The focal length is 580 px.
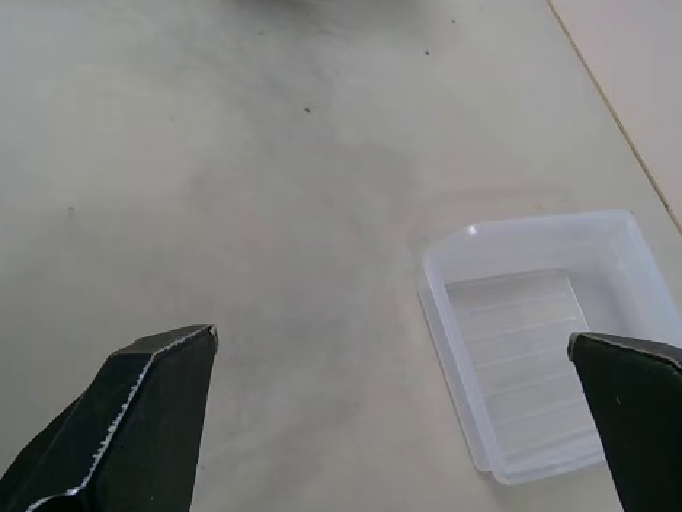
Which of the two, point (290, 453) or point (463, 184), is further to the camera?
point (463, 184)

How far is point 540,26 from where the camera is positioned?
1.264ft

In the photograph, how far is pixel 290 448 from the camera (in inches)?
8.18

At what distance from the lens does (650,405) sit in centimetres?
7.9

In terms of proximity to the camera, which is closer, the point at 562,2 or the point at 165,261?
the point at 165,261

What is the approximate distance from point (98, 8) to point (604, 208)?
0.916ft

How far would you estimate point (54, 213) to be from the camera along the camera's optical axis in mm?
218

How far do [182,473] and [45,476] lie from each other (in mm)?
28

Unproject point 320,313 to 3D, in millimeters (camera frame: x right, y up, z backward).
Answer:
(-8, -24, -238)

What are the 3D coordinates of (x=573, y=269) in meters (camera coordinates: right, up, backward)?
(0.120, -0.007, -0.296)

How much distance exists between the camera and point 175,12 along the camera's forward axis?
28.3 cm

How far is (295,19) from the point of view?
1.011 ft

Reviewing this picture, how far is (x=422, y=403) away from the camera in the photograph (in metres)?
0.234

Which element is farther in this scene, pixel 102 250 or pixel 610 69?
pixel 610 69

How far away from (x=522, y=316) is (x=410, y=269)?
0.059 meters

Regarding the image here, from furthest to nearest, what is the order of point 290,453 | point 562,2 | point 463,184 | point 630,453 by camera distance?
point 562,2 → point 463,184 → point 290,453 → point 630,453

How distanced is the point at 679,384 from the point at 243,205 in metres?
0.199

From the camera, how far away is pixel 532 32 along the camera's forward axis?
0.380 meters

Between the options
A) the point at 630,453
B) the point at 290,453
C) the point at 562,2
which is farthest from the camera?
the point at 562,2

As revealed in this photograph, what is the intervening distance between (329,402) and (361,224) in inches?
3.30

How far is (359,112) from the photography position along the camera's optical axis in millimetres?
294

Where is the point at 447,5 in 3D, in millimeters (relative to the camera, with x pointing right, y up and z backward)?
(65, 152, -359)

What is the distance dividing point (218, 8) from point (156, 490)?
10.68 inches
